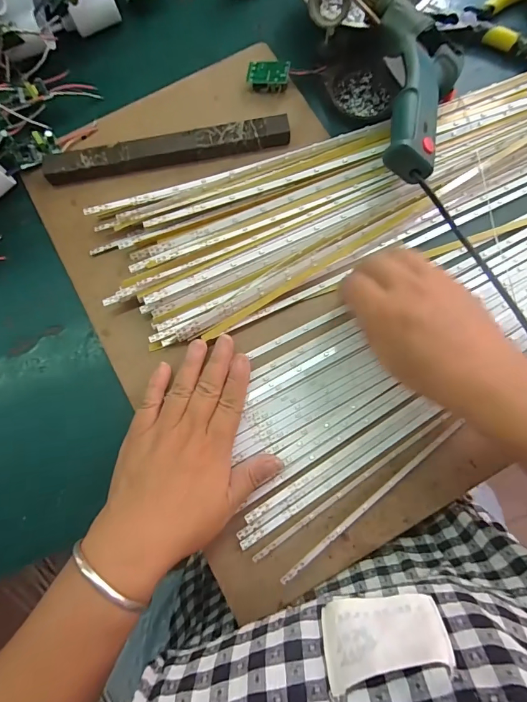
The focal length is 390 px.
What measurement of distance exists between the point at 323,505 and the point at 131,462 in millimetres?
143

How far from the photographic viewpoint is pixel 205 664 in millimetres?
198

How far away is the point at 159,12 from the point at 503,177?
14.56 inches

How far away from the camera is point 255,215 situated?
32.5cm

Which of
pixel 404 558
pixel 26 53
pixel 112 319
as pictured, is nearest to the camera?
pixel 404 558

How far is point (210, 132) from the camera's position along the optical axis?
336mm

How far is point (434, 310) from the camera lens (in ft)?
0.774

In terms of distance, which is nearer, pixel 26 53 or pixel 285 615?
pixel 285 615

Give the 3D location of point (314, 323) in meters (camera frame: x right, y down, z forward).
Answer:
(0.042, -0.023, 0.318)

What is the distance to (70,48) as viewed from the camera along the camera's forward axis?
36.5 centimetres

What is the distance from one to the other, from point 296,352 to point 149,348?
12.0 cm

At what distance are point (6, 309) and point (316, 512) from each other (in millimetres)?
306

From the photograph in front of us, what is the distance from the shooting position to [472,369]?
22.9cm

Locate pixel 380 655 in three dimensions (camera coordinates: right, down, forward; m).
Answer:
(0.052, 0.137, 0.173)

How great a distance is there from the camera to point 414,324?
0.238m

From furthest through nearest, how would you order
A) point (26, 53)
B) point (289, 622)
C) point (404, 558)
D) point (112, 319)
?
point (26, 53) → point (112, 319) → point (404, 558) → point (289, 622)

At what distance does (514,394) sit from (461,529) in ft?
0.411

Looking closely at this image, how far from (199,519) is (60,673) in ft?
0.344

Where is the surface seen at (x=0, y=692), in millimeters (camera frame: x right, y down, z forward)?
(-142, 185, 209)

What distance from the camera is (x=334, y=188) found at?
0.325m

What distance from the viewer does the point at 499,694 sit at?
0.145m

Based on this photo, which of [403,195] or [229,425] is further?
[403,195]

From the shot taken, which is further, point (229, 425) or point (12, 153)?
point (12, 153)
